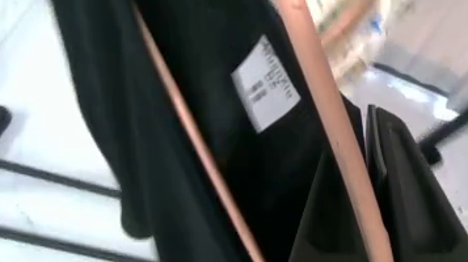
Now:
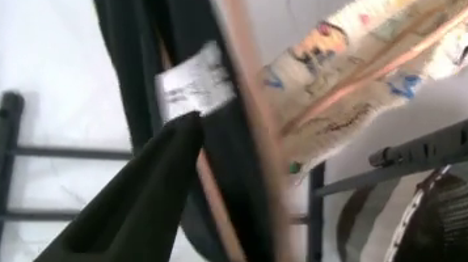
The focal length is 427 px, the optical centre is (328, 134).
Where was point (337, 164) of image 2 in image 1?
hidden
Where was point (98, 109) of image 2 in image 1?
[80, 140]
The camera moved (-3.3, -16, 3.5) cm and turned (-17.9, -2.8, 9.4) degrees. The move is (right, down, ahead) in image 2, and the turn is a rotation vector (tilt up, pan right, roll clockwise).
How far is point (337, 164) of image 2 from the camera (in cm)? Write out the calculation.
Same point in image 1: hidden, so can't triangulate
Depth ≈ 119.4 cm
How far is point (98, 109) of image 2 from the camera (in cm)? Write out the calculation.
Same point in image 1: (80, 140)
Lens distortion: small
Corrected for the turn = (80, 140) rotated by (17.9, 2.8, -9.4) degrees = (94, 45)
Shift in y = 45 - 109 = -64 px
Pixels from centre = 45 - 134 = -89 px
Depth = (focal length · move down - pixels from centre · move ahead) / shift = (427 · (-16) - (-89) · 3.5) / (-64) = (-6832 - (-311.5)) / (-64) = -6520.5 / (-64) = 101.9 cm
